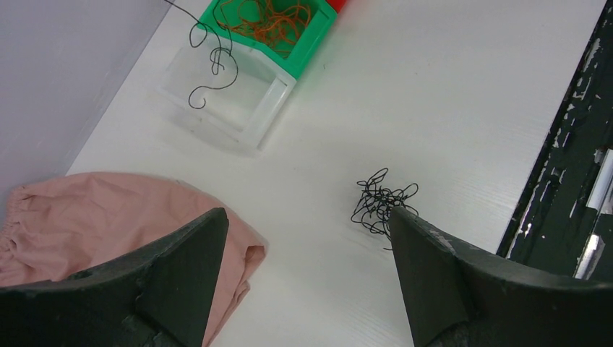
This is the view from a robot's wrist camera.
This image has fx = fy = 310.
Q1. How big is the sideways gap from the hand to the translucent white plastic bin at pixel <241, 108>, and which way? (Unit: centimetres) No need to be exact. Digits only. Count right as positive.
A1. -11

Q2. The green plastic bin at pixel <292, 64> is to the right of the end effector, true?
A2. no

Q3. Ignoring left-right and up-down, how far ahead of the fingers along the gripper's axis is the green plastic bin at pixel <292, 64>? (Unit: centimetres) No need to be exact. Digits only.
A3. 33

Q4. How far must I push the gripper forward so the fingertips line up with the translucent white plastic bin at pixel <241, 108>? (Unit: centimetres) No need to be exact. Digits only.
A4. 32

